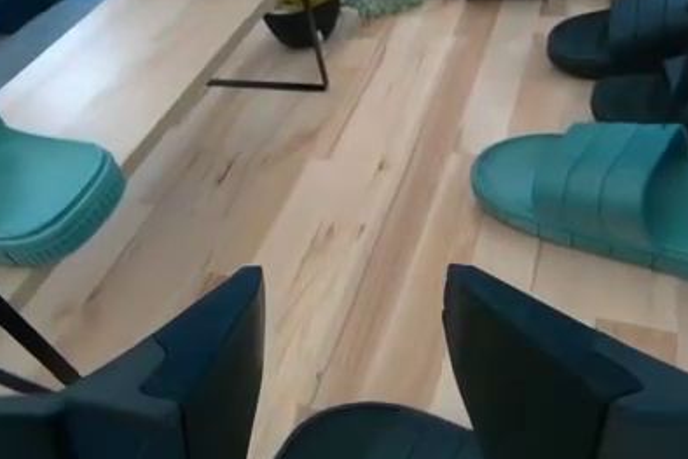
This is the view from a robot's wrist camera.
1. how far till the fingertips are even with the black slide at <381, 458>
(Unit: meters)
0.138 m
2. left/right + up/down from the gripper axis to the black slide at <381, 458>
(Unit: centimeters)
Right by 3.0 cm, then down by 18.1 cm
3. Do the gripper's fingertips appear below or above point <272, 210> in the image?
Below
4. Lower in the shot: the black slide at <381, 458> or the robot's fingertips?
The black slide at <381, 458>
